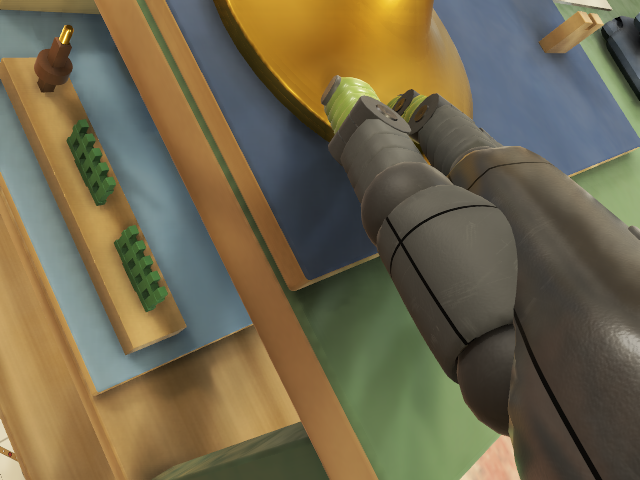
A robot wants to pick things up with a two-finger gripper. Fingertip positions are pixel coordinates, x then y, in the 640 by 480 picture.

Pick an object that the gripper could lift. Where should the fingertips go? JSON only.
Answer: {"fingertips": [[29, 48], [80, 71]]}

